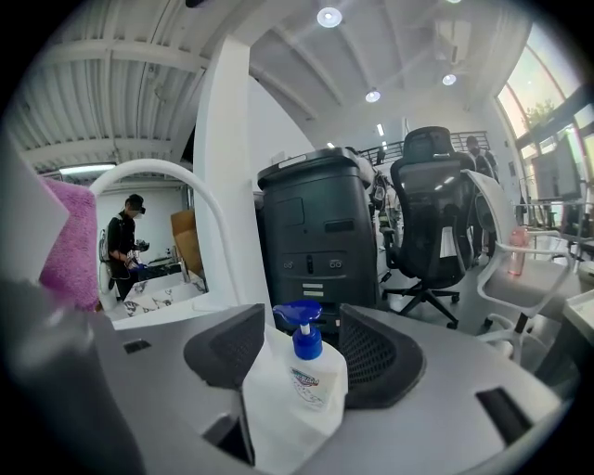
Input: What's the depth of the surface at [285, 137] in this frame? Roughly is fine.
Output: Its depth is about 216 cm.
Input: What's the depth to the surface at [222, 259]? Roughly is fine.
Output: Roughly 54 cm from the viewpoint.
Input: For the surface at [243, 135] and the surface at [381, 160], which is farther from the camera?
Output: the surface at [381, 160]
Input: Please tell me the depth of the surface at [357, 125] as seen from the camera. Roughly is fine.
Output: Its depth is about 431 cm.
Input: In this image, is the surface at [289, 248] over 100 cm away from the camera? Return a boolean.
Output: false
